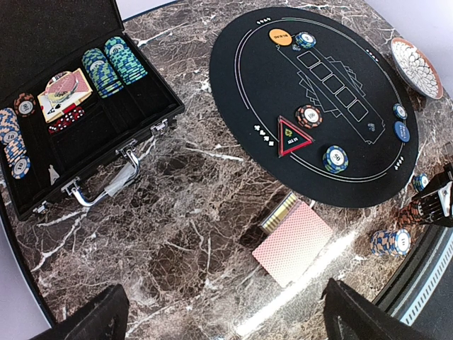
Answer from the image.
Is the direct distance between the red-backed card deck at [288, 251] and the gripper's fingertips over 15 in? Write 1 for yes and 0 for no.

0

Is the black case at [47, 35] farther than 8 in from the gripper's fingertips by straight-line distance? Write 1 for yes and 0 for no.

1

